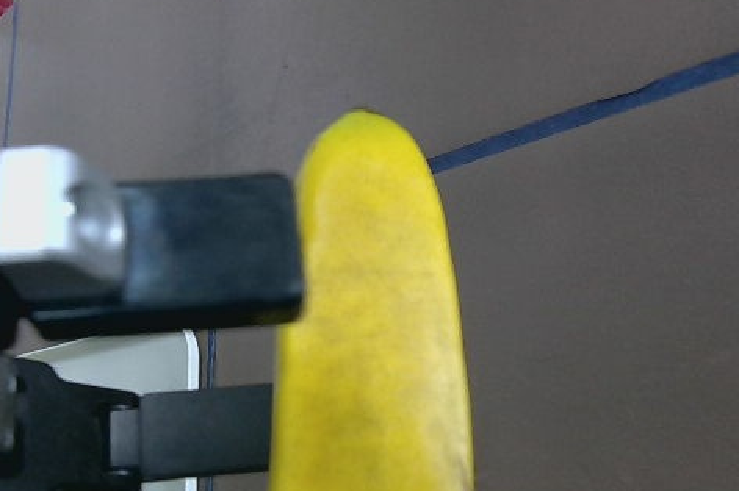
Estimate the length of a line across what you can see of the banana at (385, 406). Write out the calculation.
True size ≈ 3.2 cm
Endpoints: (274, 406), (468, 406)
Size in pixels = 468 - 274 = 194 px
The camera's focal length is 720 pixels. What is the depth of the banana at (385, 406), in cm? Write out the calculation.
Depth = focal length × true size / size in pixels = 720 × 3.2 / 194 = 11.9 cm
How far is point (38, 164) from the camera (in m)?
0.101
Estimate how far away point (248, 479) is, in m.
0.478
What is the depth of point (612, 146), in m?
0.331
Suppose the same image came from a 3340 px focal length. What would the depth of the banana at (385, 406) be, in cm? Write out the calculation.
Depth = focal length × true size / size in pixels = 3340 × 3.2 / 194 = 55.1 cm
